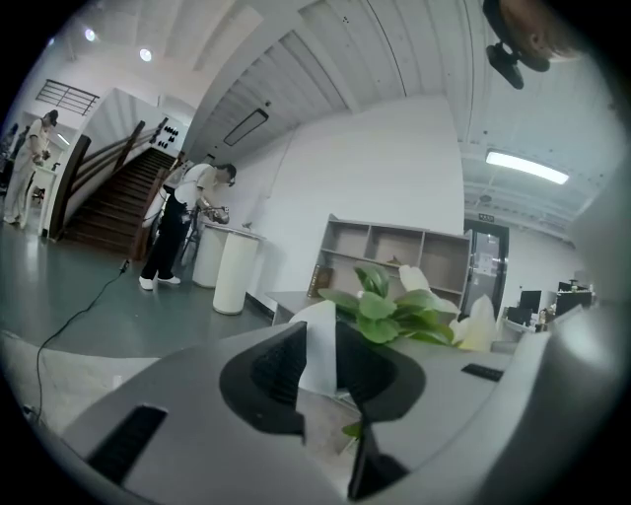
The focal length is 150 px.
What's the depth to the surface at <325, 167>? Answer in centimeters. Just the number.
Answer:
136.7
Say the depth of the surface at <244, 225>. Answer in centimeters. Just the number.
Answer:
178.1
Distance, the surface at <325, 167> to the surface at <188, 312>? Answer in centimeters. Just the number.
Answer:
179.0
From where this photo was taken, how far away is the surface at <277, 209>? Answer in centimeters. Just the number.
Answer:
162.4
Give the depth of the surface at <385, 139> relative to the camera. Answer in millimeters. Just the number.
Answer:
1070
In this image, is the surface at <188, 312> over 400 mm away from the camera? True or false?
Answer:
true
